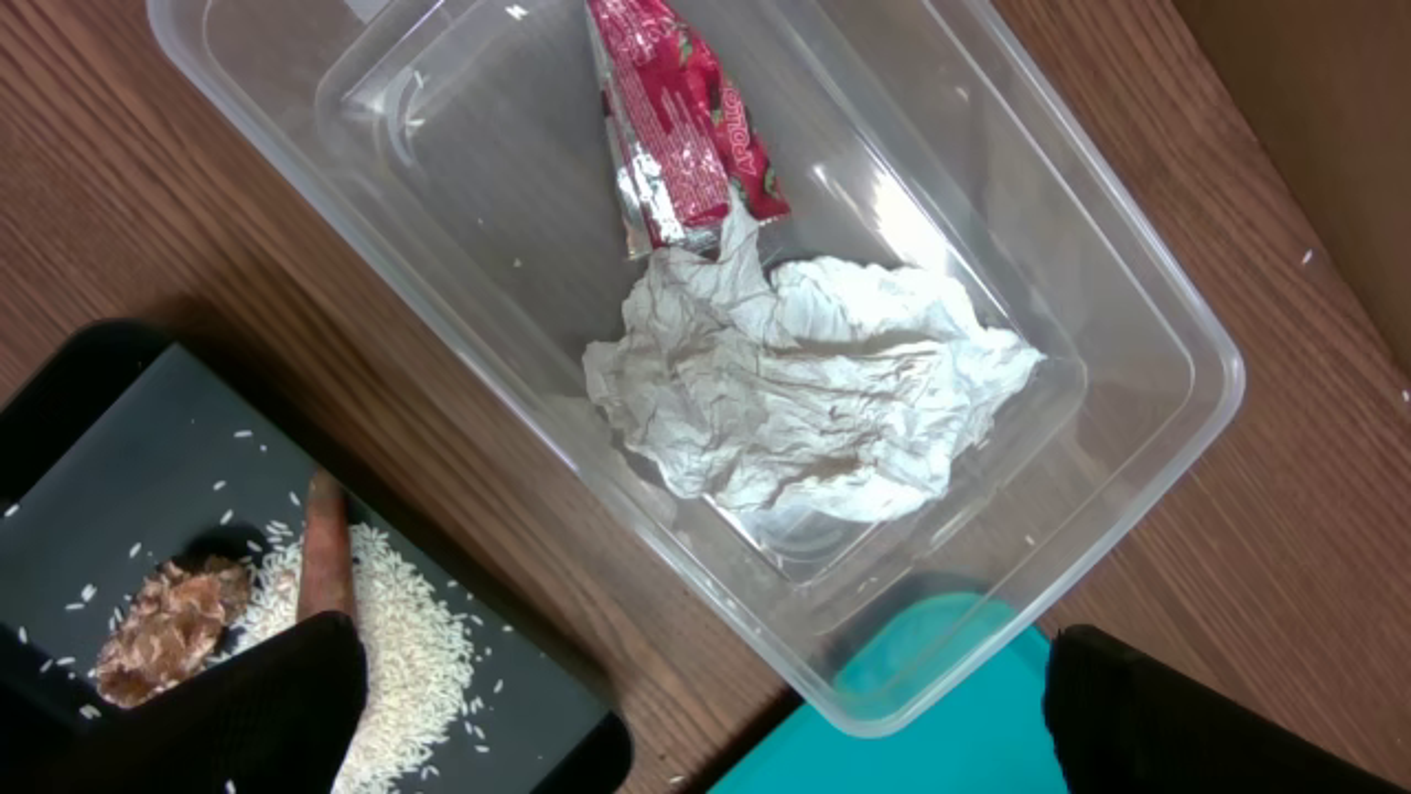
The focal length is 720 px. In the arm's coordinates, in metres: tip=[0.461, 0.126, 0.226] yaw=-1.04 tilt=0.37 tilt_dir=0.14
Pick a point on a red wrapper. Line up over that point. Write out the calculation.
Red wrapper: at (688, 151)
Going straight down, the gripper lands at: (637, 432)
Offset right in the image ≈ 0.020 m
Offset up in the image ≈ 0.108 m
Image right, in the arm's axes = (cos(yaw), sin(yaw)) = (cos(-1.04), sin(-1.04)) = (0.506, -0.862)
Image up, in the arm's axes = (-sin(yaw), cos(yaw)) = (0.862, 0.506)
Move = offset right × image right + offset up × image up = 0.020 × (0.506, -0.862) + 0.108 × (0.862, 0.506) = (0.103, 0.037) m
New position = tip + move = (0.461, 0.126) + (0.103, 0.037) = (0.564, 0.163) m
Length of the move = √(0.103² + 0.037²) = 0.109 m
Lined up before the move (within 0.02 m)? 0.109 ≥ 0.02, so no
